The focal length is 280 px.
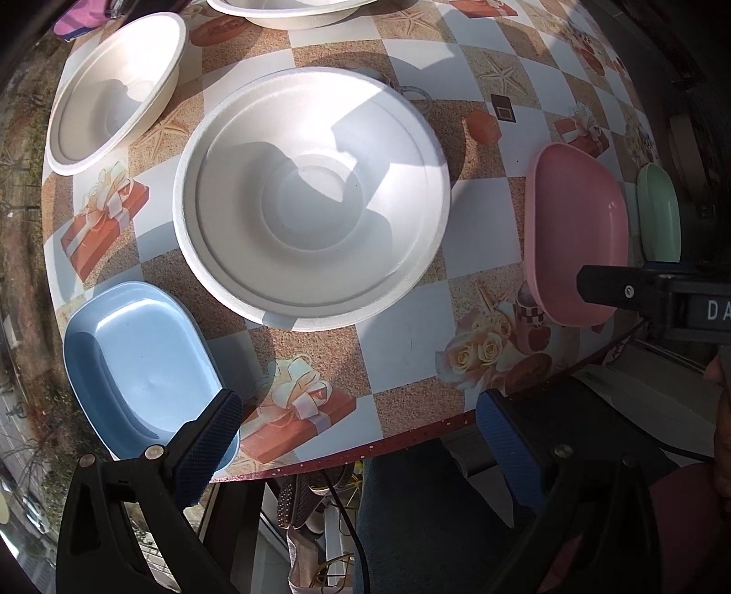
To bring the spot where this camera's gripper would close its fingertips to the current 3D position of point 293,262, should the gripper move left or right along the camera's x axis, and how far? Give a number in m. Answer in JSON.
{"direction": "left", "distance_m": 0.038}

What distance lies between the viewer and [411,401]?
21.3 cm

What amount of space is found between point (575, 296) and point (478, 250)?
11.9 centimetres

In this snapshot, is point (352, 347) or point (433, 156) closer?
point (433, 156)

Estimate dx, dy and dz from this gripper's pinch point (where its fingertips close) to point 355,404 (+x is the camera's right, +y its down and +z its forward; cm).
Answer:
(-0.3, 3.7, 7.7)

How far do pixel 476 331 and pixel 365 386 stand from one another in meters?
0.096

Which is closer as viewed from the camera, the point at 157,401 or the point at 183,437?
the point at 183,437

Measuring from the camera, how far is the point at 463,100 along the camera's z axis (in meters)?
0.165

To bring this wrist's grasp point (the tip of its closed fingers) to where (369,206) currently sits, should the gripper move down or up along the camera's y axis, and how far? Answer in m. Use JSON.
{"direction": "up", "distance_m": 0.097}

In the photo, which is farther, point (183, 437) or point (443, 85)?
point (443, 85)

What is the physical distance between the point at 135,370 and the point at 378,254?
0.694ft

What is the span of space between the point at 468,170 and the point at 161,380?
11.21 inches

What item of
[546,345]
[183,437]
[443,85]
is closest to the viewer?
[183,437]

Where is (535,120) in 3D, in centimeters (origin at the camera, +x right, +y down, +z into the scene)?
(15.8, -17.2, 17.3)

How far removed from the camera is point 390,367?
0.204m

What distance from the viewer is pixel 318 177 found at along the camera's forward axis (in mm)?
160

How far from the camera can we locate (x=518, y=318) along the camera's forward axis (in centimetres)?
21.1

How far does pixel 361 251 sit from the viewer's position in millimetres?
157

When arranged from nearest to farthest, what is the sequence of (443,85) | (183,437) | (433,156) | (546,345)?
1. (183,437)
2. (433,156)
3. (443,85)
4. (546,345)

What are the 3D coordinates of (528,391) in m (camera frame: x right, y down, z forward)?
(0.165, 0.079, 0.232)

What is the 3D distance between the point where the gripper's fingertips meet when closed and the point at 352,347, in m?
0.068

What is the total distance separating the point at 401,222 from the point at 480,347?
12.6cm

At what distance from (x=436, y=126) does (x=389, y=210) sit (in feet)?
0.294

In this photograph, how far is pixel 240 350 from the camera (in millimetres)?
188

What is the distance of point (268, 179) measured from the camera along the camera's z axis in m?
0.153

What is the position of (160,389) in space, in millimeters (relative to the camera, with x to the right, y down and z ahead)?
(-160, 63, 180)

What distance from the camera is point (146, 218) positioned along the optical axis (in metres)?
0.155
